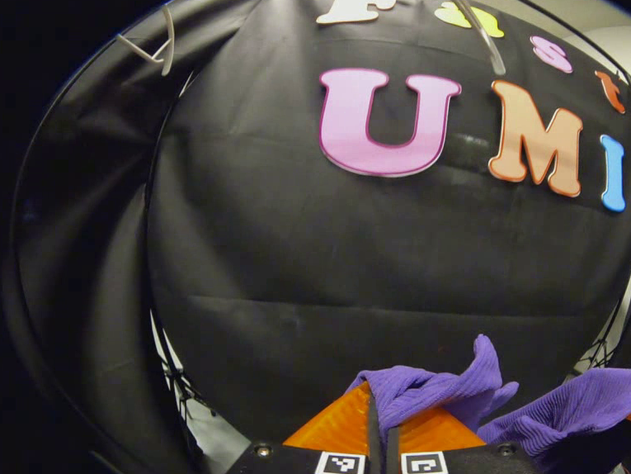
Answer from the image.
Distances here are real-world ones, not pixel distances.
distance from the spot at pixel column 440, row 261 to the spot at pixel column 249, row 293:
37 cm
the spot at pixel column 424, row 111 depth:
45 cm
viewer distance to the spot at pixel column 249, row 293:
48 cm
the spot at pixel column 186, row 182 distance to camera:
48 cm
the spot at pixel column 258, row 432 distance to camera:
51 cm
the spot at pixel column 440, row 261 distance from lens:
46 cm
